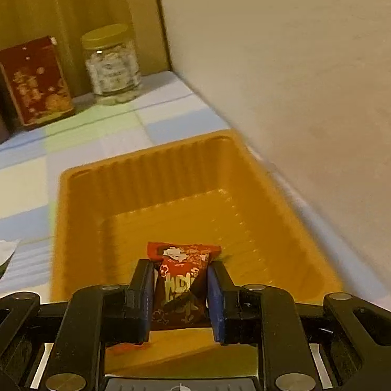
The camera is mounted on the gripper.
estimated depth of the red snack @ [181, 286]: 0.13 m.
range to pixel [30, 10]: 0.66 m.
farther item, pixel [244, 18] vs pixel [258, 303]: Pixel [244, 18].
farther-by pixel [196, 106] vs pixel [384, 130]: 0.40 m.
viewer distance to pixel [76, 186]: 0.44 m.
measured depth of pixel [237, 202]: 0.44 m.
